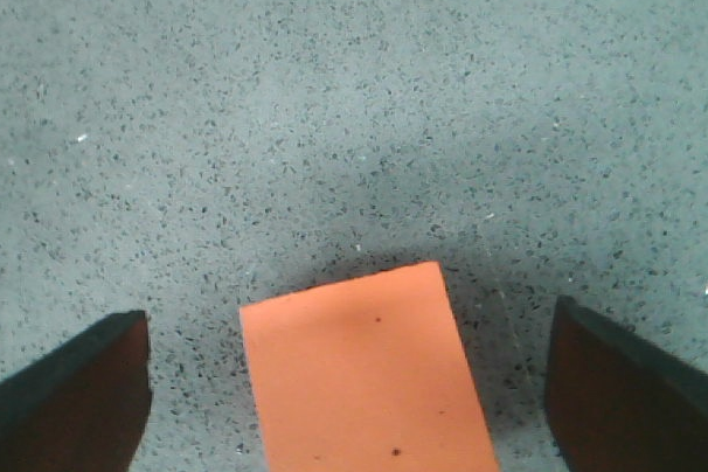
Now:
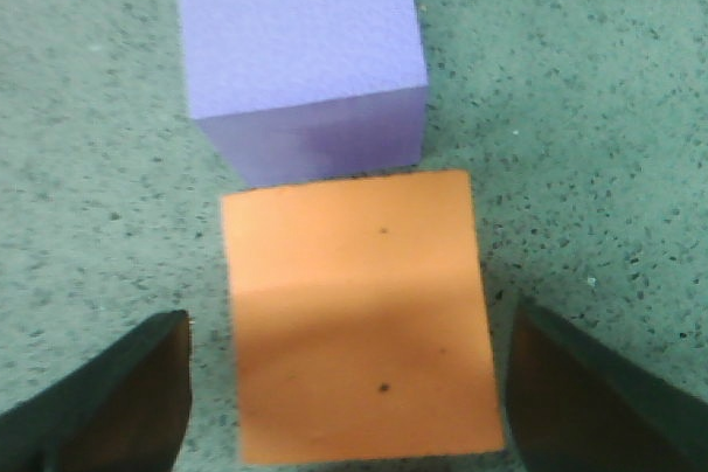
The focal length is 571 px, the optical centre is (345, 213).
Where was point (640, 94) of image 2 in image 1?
[110, 259]
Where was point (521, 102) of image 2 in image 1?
[10, 274]
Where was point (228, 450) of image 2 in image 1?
out of view
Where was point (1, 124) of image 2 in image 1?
out of view
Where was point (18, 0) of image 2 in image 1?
out of view
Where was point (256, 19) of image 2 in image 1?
out of view
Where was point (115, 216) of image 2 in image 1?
out of view
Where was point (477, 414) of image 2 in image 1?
moved
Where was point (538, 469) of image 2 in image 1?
on the gripper
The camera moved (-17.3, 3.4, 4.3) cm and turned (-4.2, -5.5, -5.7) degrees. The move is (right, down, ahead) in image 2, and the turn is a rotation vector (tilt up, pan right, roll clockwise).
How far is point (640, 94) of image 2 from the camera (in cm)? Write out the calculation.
Match in image 1: (110, 259)
Lens distortion: small
Without the rotation = (110, 259) rotated by (4.2, 5.5, 5.7) degrees = (171, 196)
Disparity in x = 171 - 640 = -469 px
Pixels from centre = 171 - 345 = -174 px
Depth = (focal length * move right - pixels from centre * move ahead) / disparity = (571 * (-17.3) - (-174) * 4.3) / (-469) = (-9878.3 - (-748.2)) / (-469) = -9130.1 / (-469) = 19.5 cm
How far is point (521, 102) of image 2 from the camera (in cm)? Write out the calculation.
Match in image 1: (10, 274)
Lens distortion: small
Without the rotation = (10, 274) rotated by (4.2, 5.5, 5.7) degrees = (79, 201)
Disparity in x = 79 - 521 = -442 px
Pixels from centre = 79 - 345 = -266 px
Depth = (focal length * move right - pixels from centre * move ahead) / disparity = (571 * (-17.3) - (-266) * 4.3) / (-442) = (-9878.3 - (-1143.8)) / (-442) = -8734.5 / (-442) = 19.8 cm
